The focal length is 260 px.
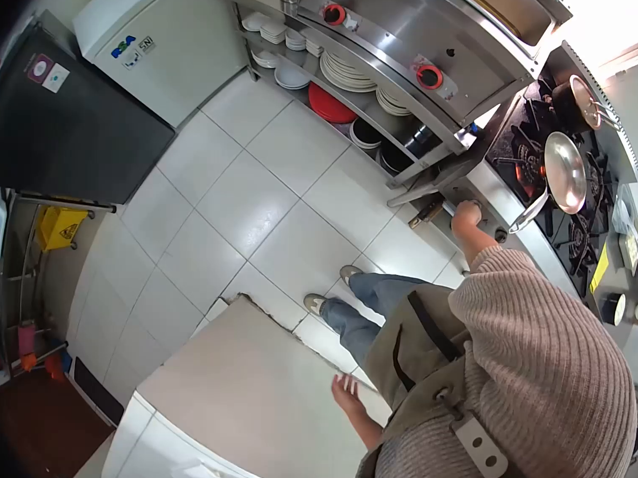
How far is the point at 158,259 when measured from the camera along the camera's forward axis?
4.044 ft

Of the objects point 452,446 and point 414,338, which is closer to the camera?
point 452,446

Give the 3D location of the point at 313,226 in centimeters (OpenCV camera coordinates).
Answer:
(-2.6, -6.1, 125.1)

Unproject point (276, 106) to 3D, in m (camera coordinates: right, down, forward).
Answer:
(-0.230, -0.663, 1.172)

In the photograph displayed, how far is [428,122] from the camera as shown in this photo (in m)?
0.543

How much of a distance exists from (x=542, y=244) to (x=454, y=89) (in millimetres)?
439

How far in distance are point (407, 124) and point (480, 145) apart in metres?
0.378

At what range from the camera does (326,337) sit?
1435mm

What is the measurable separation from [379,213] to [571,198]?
915mm

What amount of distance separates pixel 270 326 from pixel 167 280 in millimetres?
633

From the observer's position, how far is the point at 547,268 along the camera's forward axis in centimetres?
47.5

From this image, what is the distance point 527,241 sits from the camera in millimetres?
489

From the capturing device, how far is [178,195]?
119.8cm

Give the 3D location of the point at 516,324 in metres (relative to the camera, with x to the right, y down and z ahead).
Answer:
(0.153, 0.069, 0.151)

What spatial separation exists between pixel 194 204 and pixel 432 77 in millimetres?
1185

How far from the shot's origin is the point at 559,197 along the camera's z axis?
0.440m

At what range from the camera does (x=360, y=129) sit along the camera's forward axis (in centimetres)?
99.8

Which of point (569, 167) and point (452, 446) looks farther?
point (569, 167)

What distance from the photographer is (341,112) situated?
0.989 meters

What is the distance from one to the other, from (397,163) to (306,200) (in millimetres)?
471
